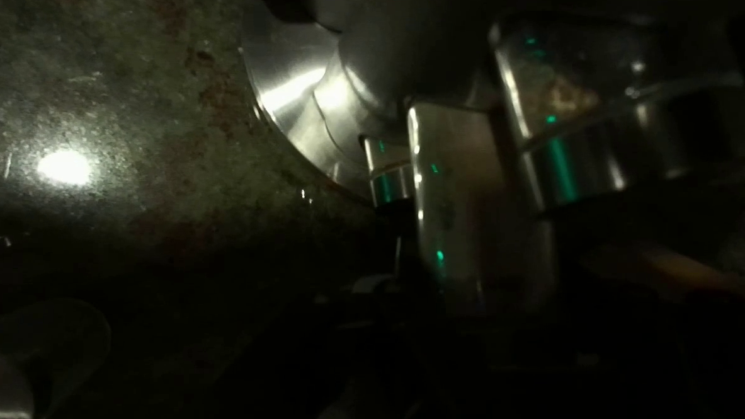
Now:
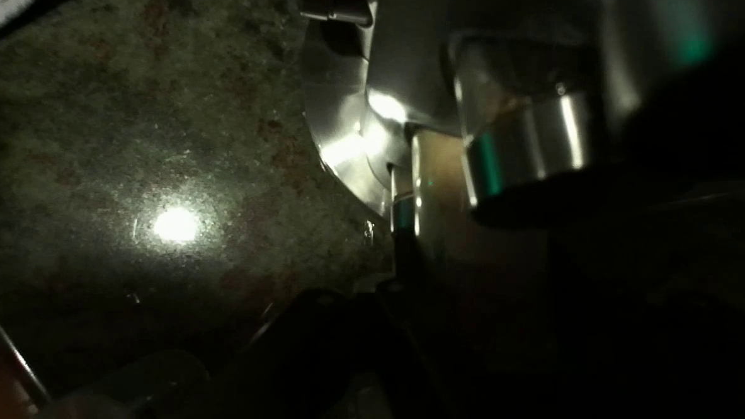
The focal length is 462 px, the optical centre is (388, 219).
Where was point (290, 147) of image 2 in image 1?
[221, 84]
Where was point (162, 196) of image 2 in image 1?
[62, 121]
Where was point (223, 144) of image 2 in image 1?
[142, 71]
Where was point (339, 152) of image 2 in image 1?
[281, 100]
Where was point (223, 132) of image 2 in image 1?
[143, 56]
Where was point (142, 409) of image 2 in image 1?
[31, 360]
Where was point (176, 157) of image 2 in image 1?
[83, 78]
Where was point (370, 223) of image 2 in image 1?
[305, 178]
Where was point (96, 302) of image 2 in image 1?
out of view
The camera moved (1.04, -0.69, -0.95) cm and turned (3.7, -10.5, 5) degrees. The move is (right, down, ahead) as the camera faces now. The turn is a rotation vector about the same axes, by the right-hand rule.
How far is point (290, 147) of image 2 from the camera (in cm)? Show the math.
Same point in image 1: (221, 84)
Lens distortion: small
Without the rotation = (221, 84) rotated by (-3.7, 10.5, -5) degrees = (304, 132)
Parallax in y = 132 - 147 = -15 px
Pixels from centre = 132 - 219 = -87 px
Depth = (focal length × move down - pixels from centre × move ahead) / parallax = (462 × (-0.69) - (-87) × (-0.95)) / (-15) = (-318.78 - 82.65) / (-15) = -401.43 / (-15) = 26.8 cm
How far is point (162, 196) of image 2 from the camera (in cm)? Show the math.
Same point in image 1: (62, 121)
Lens distortion: small
Without the rotation = (62, 121) rotated by (-3.7, 10.5, -5) degrees = (173, 182)
Parallax in y = 182 - 196 = -14 px
Pixels from centre = 182 - 219 = -37 px
Depth = (focal length × move down - pixels from centre × move ahead) / parallax = (462 × (-0.69) - (-37) × (-0.95)) / (-14) = (-318.78 - 35.15) / (-14) = -353.93 / (-14) = 25.3 cm
